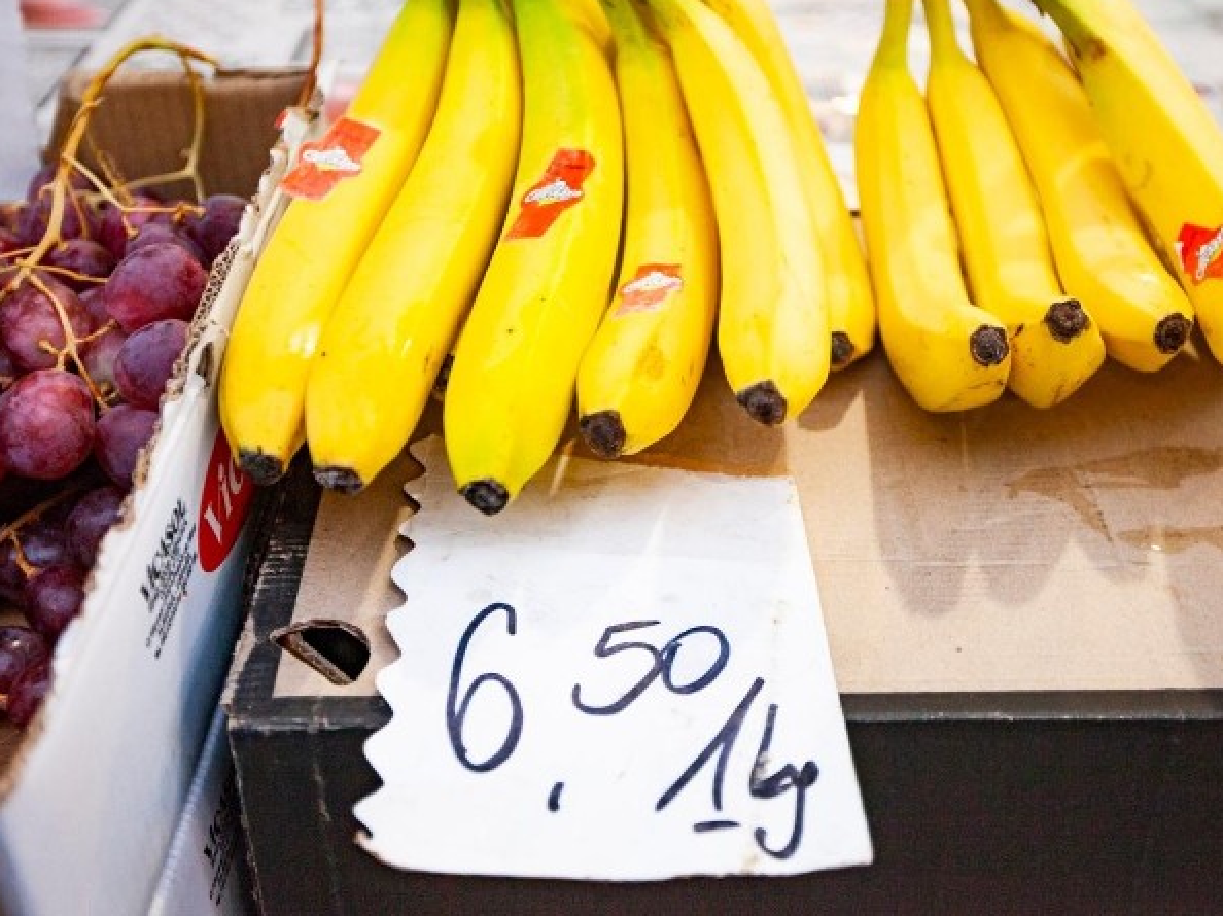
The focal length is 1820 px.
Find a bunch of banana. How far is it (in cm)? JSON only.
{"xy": [334, 215], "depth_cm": 47.2}
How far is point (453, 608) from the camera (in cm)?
42.9
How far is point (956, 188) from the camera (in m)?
0.50
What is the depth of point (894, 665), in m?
0.42
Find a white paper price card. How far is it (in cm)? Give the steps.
Position in the image: (612, 686)
Endpoints: (390, 665), (839, 707)
Apparent size = sqrt((839 - 390)**2 + (707 - 665)**2) = 451 px
Real size ~ 10.3 cm
Distance = focal length * real size / apparent size = 1820 * 10.3 / 451 = 41.6 cm
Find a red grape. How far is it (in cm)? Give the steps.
Position in the image: (46, 425)
Endpoints: (25, 476), (64, 371)
Apparent size = sqrt((64 - 25)**2 + (476 - 371)**2) = 112 px
Real size ~ 2.6 cm
Distance = focal length * real size / apparent size = 1820 * 2.6 / 112 = 42.2 cm
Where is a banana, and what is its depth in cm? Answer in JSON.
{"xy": [536, 237], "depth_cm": 45.6}
